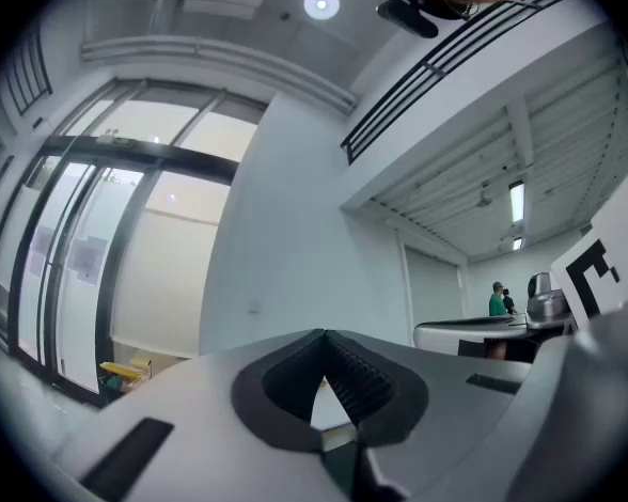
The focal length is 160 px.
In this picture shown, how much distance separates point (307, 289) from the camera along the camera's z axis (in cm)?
139.4

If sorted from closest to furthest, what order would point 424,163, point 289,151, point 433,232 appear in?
point 424,163 < point 289,151 < point 433,232

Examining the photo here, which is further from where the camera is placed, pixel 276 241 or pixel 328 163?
pixel 328 163

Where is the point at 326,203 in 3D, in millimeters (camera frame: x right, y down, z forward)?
(139, -550, 1811)

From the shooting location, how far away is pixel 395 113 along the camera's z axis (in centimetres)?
154.8

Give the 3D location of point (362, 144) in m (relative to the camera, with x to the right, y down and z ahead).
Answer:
(0.703, -1.582, 2.070)

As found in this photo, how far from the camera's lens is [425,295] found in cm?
254.0

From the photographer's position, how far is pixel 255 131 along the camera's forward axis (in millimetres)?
1641

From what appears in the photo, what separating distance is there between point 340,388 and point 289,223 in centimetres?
149.0

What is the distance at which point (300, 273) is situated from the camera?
1413mm

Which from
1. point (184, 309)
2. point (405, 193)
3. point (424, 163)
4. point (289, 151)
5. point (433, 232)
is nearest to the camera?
point (184, 309)

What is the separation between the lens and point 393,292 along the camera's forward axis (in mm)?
1943

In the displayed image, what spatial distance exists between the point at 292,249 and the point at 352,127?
2.629 m

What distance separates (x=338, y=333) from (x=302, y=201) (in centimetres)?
167.1

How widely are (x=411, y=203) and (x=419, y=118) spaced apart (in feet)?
4.456

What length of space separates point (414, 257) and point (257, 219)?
2.768m

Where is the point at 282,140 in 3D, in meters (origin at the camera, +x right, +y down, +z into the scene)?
(-0.412, -1.396, 1.796)

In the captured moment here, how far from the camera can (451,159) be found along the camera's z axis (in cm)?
134.5

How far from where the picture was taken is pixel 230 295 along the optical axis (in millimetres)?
1093

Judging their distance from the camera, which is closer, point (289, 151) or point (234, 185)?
point (234, 185)

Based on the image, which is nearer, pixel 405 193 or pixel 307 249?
pixel 307 249

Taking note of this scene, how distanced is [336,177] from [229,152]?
146.1 centimetres

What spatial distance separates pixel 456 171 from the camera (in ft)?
4.798
